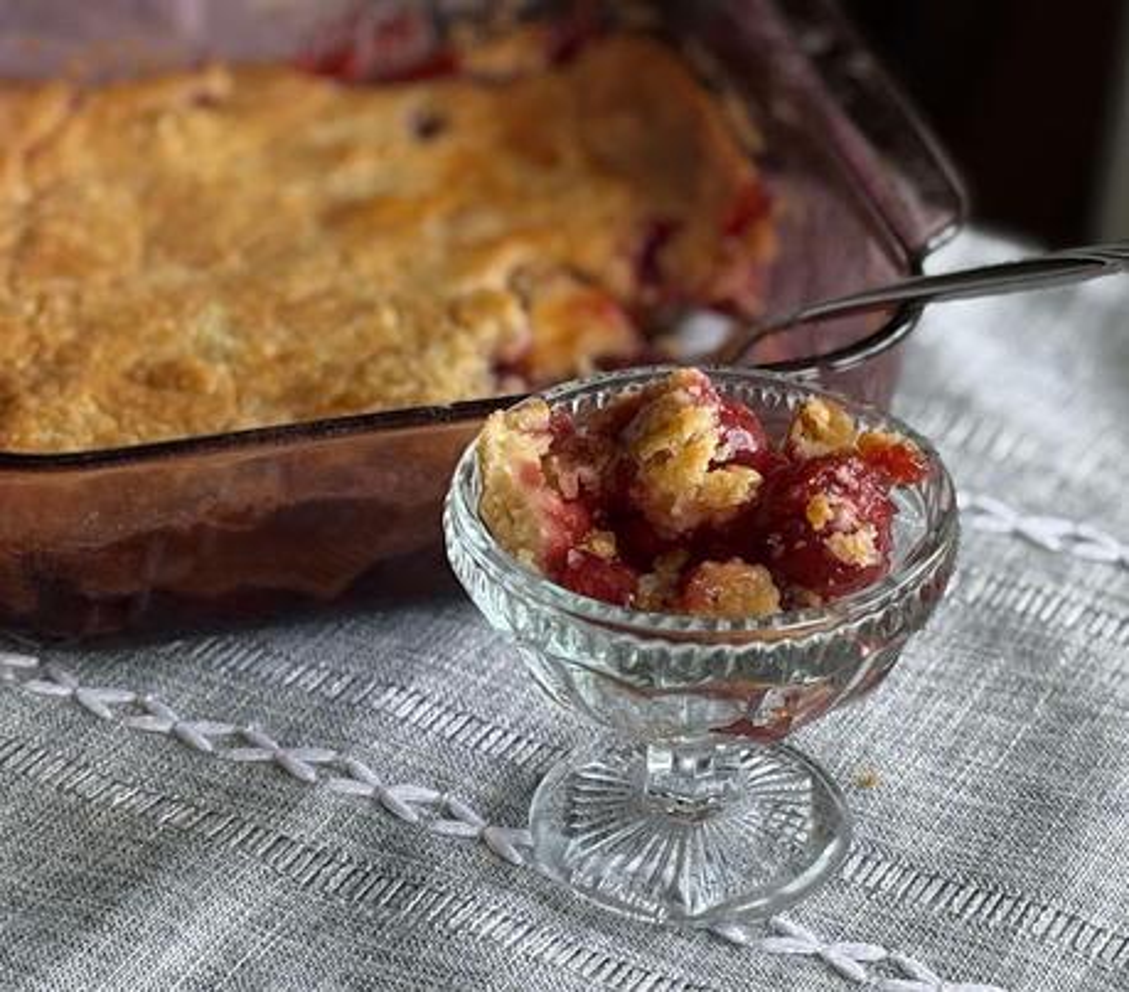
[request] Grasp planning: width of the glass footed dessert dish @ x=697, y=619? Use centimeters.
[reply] 10.2 cm
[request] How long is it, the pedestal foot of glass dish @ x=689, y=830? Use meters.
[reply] 0.062 m
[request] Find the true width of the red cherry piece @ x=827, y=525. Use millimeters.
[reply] 24 mm
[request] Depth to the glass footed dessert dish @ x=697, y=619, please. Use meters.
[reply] 0.570 m
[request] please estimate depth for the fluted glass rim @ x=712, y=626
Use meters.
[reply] 0.568 m
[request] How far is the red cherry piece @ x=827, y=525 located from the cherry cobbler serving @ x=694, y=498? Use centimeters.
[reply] 2.5 cm
